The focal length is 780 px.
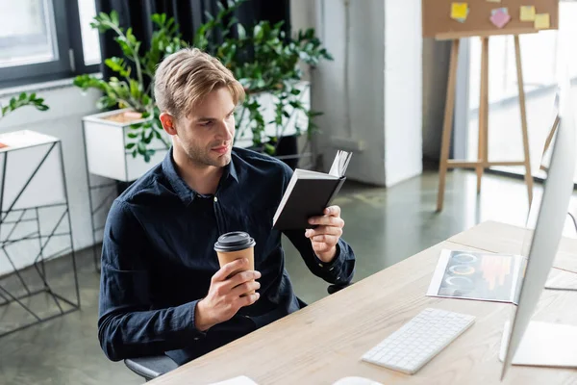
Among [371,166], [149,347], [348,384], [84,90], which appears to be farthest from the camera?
[371,166]

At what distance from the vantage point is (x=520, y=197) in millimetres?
4680

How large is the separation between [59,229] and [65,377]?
1338 millimetres

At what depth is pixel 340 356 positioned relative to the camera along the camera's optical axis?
61.4 inches

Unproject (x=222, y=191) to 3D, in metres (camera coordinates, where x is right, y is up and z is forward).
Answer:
(-0.16, 0.00, 1.96)

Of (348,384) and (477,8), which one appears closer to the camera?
(348,384)

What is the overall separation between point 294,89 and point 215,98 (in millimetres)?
2429

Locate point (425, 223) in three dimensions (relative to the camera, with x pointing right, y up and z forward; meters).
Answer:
(0.76, -0.17, 4.36)

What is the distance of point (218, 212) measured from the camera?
6.35 ft

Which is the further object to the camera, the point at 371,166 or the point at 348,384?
the point at 371,166

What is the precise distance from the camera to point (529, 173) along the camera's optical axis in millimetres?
4383

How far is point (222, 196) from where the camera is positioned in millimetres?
1957

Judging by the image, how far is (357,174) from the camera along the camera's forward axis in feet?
17.1

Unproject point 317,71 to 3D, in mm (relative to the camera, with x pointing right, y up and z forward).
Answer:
(194, 800, 5195)

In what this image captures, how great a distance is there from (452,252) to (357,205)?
2.68 metres

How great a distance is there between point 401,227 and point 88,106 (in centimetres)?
181

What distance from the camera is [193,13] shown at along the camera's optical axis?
4.26 meters

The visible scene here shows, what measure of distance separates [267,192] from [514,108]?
4.26 m

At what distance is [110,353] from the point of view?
1.77 m

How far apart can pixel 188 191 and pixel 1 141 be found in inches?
69.2

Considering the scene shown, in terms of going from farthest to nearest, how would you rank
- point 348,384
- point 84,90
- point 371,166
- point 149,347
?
point 371,166, point 84,90, point 149,347, point 348,384

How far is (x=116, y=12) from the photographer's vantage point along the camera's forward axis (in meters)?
3.99

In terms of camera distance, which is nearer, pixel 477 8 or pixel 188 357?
pixel 188 357
